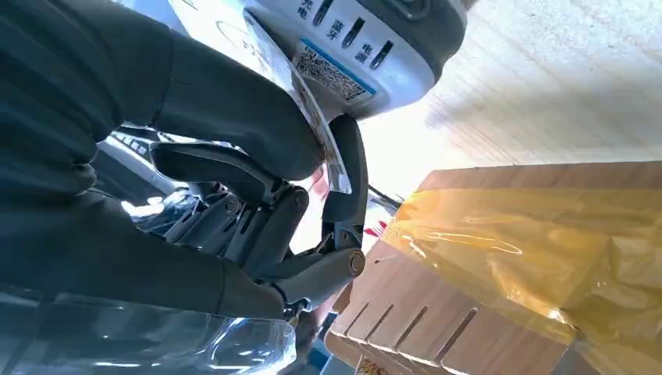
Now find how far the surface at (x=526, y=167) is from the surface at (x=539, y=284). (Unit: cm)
5.8 cm
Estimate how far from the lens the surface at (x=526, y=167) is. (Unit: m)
0.142 m
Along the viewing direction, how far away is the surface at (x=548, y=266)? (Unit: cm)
10.4 cm
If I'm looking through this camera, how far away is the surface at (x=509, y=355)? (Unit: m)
0.097 m
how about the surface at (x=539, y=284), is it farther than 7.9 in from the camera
no
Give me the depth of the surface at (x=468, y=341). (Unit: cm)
11.3 cm
